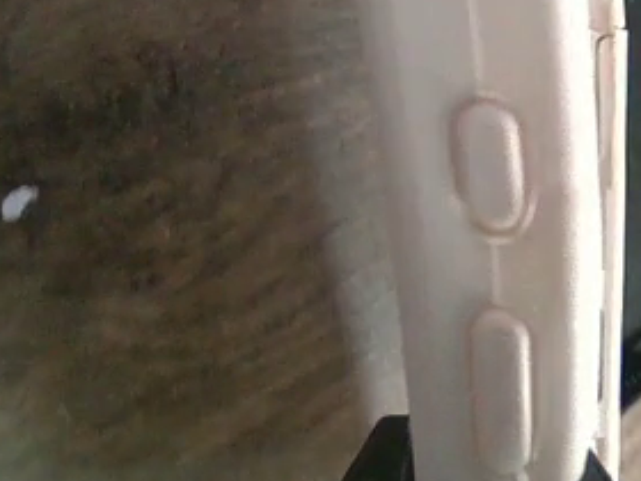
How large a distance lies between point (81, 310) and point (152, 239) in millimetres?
12

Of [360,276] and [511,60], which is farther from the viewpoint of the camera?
[360,276]

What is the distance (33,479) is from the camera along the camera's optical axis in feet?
0.384

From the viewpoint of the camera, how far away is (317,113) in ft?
0.429

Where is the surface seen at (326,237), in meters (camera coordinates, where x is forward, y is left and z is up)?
(0.137, -0.001, 0.001)

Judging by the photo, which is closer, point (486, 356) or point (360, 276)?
point (486, 356)

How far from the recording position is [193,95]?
117mm

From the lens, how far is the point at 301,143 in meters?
0.130

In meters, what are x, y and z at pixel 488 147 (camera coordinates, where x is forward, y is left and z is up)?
(0.045, -0.009, 0.005)

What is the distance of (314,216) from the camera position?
135 mm

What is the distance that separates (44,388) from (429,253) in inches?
3.07

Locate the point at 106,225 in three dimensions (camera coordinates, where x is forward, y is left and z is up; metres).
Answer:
(0.115, 0.025, 0.002)

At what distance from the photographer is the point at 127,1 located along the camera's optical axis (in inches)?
4.28

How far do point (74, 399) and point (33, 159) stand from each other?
0.100 ft

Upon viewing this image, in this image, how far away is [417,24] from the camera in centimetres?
4.4

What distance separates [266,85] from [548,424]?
0.082 meters

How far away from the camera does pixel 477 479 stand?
5.5 centimetres

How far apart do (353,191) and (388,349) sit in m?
0.029

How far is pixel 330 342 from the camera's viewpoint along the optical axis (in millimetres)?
143

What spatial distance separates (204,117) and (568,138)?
81 millimetres
